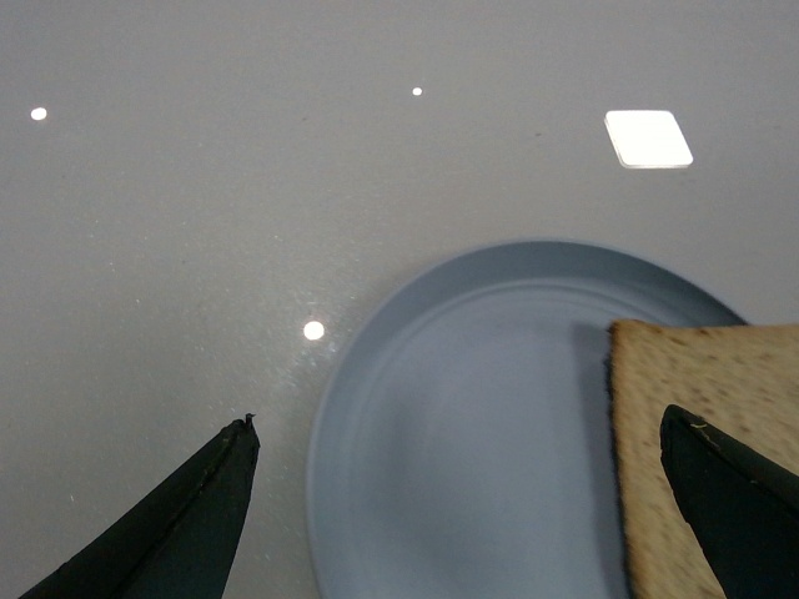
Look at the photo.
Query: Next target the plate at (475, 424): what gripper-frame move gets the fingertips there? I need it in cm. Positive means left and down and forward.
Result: [-2.2, 7.7, 7.8]
